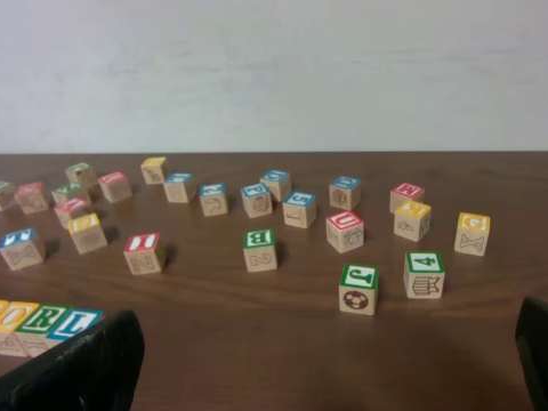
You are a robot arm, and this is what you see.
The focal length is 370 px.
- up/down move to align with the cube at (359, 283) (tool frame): down: 11.8 centimetres
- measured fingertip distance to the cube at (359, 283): 21.9 centimetres
